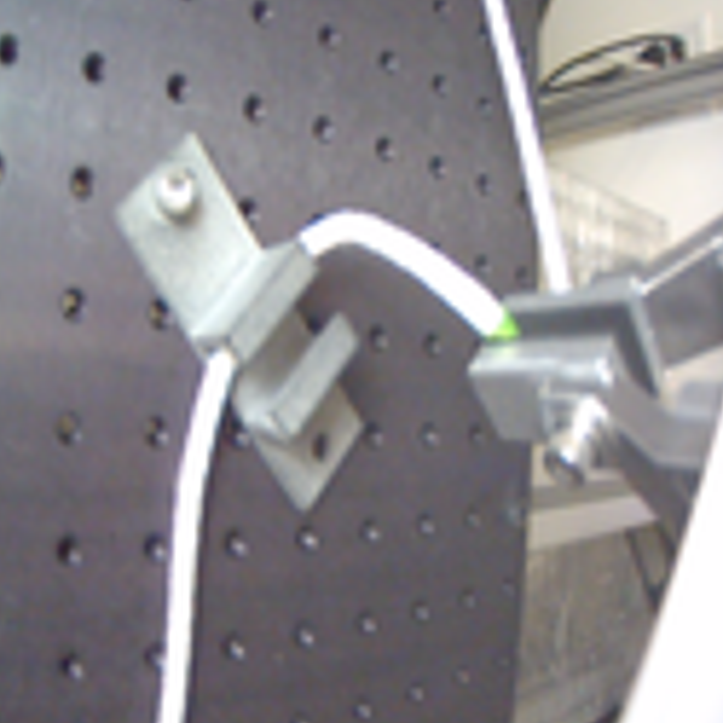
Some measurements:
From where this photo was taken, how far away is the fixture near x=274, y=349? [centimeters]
17.7 centimeters or so.

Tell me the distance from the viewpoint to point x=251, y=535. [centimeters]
Maybe 17.7 centimeters.

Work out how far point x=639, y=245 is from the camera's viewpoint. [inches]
It's about 21.2 inches away.

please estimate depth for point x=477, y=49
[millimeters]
230 millimeters, roughly.

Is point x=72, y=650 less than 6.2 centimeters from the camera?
No.

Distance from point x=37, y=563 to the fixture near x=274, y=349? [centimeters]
~8.1 centimeters

